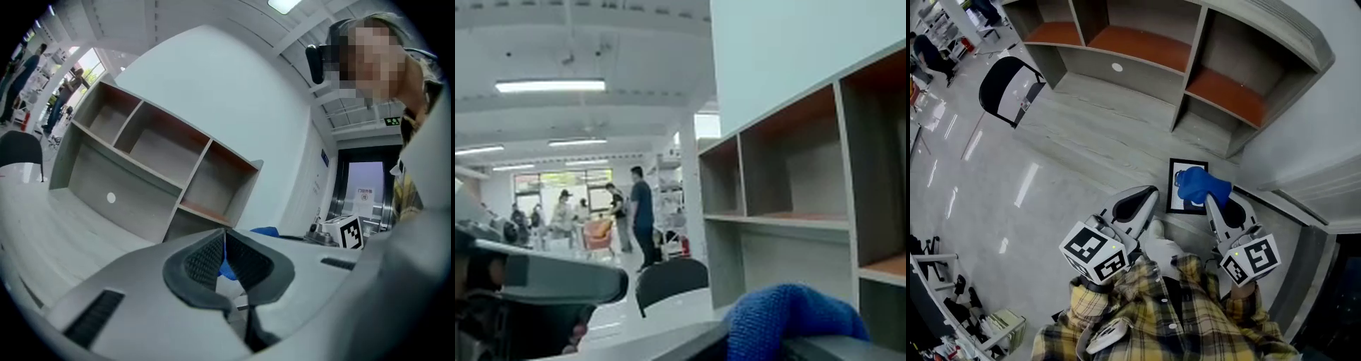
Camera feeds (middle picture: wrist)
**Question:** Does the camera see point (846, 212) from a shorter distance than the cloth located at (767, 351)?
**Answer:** No

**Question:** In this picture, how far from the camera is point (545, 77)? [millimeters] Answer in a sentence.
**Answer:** The depth of point (545, 77) is 3316 millimeters.

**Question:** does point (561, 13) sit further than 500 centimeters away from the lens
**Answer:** No

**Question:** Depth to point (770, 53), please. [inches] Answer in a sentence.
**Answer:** The depth of point (770, 53) is 27.3 inches.

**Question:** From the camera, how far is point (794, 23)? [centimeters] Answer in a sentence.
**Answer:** The camera sees point (794, 23) at a depth of 57.8 centimeters.

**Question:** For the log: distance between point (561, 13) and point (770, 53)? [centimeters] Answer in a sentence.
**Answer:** Measured in 3D, the distance from point (561, 13) to point (770, 53) is 234.9 centimeters.

